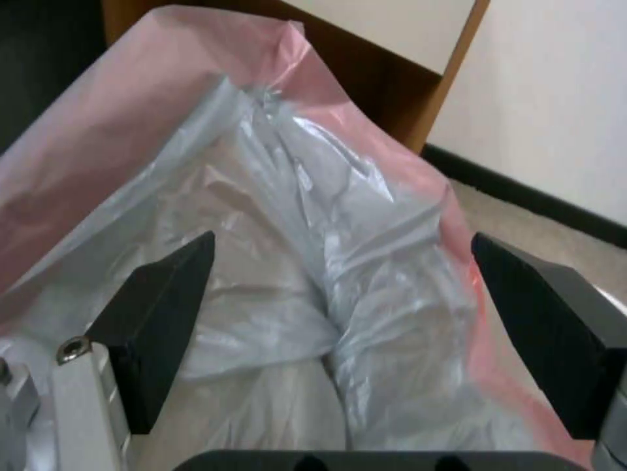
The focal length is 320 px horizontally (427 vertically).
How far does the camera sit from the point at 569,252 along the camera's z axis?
0.786 m

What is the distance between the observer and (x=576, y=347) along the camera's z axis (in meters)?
0.077

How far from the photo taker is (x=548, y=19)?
0.611m

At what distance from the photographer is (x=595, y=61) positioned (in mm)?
641

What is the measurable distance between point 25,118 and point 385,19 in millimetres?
482

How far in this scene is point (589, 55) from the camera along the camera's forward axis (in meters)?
0.637

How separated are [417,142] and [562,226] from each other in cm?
67.9

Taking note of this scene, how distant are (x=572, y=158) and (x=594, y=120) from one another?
76 millimetres

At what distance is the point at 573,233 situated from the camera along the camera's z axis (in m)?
0.838

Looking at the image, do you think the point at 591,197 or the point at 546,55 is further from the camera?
the point at 591,197

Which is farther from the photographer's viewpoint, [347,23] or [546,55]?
[546,55]

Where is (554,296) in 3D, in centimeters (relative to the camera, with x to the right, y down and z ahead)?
(6.4, 1.2, 8.4)

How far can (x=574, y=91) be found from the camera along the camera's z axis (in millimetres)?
677

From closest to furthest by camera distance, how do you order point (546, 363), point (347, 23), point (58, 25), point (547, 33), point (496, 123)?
point (546, 363)
point (347, 23)
point (58, 25)
point (547, 33)
point (496, 123)

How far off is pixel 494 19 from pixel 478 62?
6.5 cm

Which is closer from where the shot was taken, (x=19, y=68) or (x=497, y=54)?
(x=19, y=68)

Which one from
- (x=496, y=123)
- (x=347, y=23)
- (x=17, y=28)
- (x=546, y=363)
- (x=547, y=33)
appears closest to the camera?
(x=546, y=363)

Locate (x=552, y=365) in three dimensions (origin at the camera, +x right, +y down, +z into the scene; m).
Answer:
(0.064, 0.026, 0.085)

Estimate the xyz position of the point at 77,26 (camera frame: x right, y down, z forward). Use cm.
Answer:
(-36.8, -24.5, 49.2)

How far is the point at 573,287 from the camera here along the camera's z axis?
0.284ft

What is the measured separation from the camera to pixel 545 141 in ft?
2.437

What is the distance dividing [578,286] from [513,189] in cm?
85.5

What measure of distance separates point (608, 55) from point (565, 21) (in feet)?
0.373
